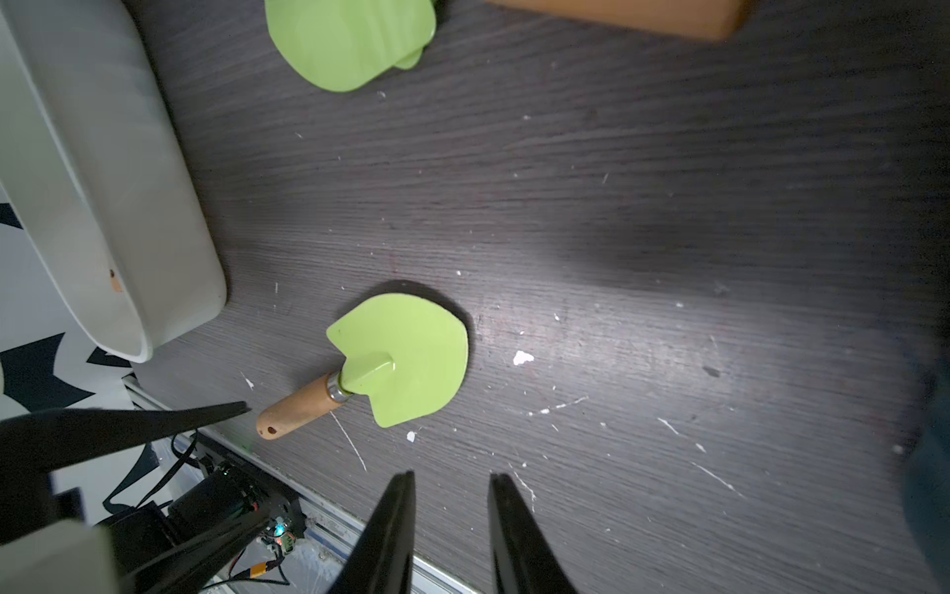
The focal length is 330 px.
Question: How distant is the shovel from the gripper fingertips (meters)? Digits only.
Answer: 0.102

